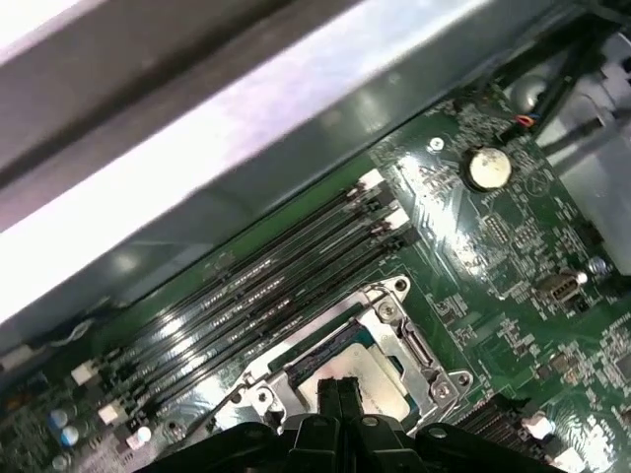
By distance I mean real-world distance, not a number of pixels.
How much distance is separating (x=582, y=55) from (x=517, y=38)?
54mm

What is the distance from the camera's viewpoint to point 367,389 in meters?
0.18

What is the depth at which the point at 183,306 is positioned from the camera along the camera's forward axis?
7.07 inches

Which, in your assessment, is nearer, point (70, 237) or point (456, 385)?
point (70, 237)

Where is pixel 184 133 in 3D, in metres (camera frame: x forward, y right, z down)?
(0.036, -0.012, -0.010)

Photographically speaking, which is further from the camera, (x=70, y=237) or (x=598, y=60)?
(x=598, y=60)

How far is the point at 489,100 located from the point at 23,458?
0.905 ft

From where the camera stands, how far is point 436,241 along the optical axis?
0.19m

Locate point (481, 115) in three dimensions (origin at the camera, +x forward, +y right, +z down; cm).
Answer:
(18.9, 8.2, -6.1)

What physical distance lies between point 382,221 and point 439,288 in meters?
0.04

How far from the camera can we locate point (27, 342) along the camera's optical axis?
0.14 metres

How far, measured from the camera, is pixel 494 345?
18.9cm

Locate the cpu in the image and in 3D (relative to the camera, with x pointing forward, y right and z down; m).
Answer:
(382, 381), at (0.178, 0.031, 0.064)

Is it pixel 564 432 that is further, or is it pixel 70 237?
pixel 564 432

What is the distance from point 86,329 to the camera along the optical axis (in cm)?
16.4

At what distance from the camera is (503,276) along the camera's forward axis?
0.19m

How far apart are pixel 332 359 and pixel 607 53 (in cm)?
20.8

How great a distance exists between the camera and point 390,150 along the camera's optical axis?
187 millimetres
